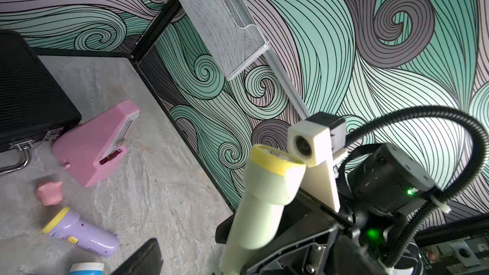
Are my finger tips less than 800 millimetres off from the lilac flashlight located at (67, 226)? Yes
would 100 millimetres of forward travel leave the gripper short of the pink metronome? Yes
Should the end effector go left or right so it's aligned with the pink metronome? The answer is left.
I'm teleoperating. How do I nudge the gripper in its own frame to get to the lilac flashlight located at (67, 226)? It's 318 millimetres left, 203 millimetres down and 173 millimetres forward in the gripper's frame.
